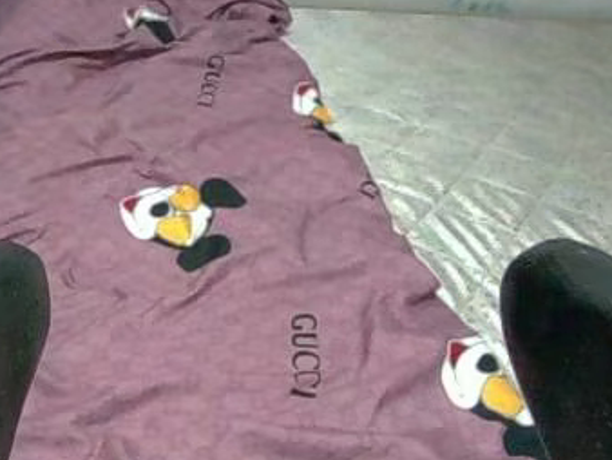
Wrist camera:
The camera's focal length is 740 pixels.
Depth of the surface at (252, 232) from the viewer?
Approximately 73.4 cm
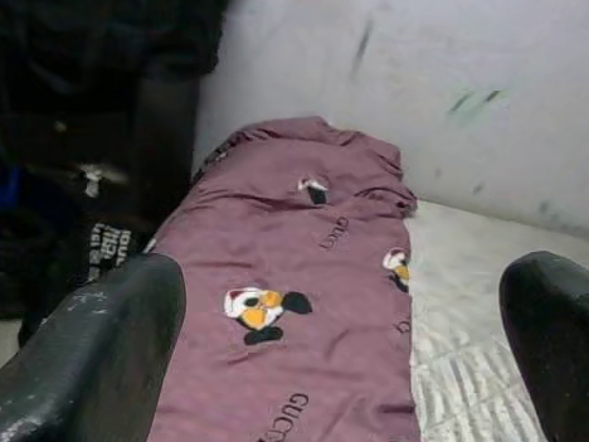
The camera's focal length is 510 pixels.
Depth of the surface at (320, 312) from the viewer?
Approximately 78.3 cm
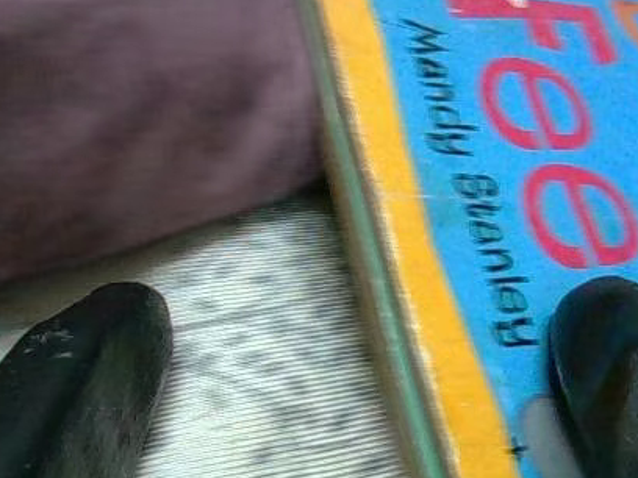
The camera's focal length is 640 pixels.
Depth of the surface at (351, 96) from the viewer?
Approximately 11.1 cm
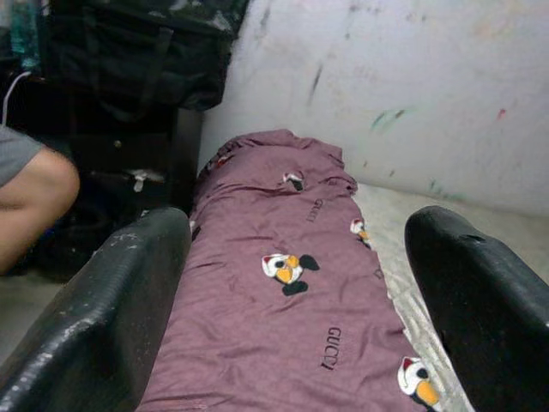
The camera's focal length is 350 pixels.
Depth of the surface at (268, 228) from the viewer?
Approximately 90.3 cm
